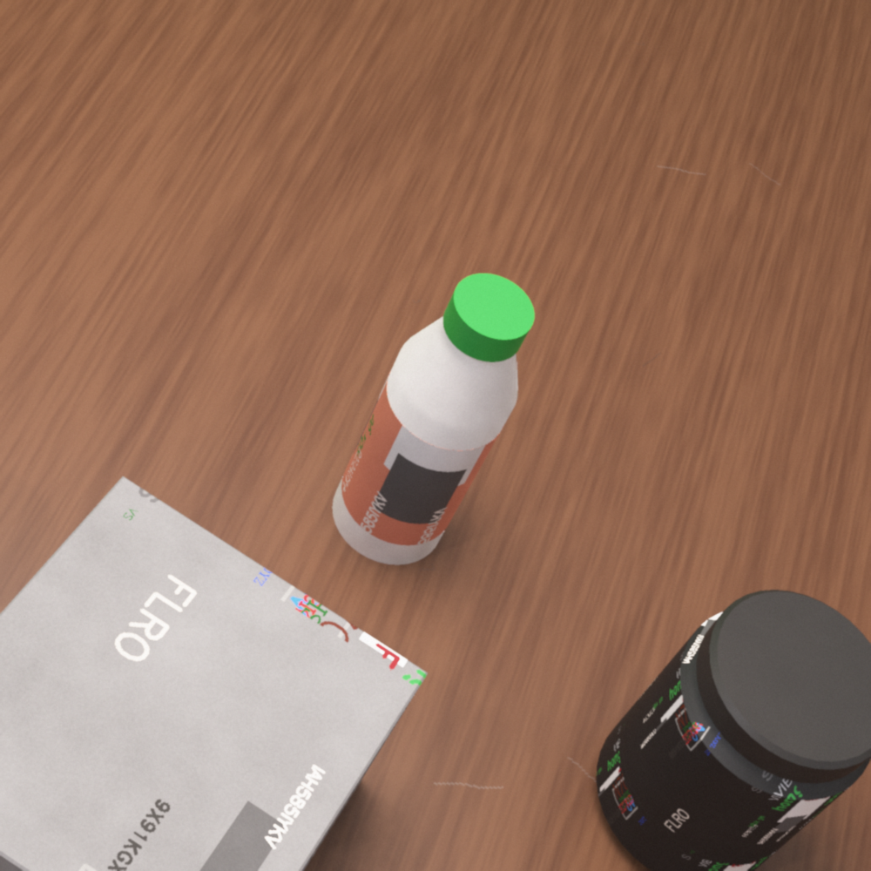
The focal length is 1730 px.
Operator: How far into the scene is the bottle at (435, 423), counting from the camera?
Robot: Approximately 24.7 in
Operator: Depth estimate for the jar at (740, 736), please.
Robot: Approximately 22.8 in
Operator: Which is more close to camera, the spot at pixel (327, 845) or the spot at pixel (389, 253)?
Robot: The spot at pixel (327, 845)
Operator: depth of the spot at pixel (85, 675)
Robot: Approximately 21.2 in
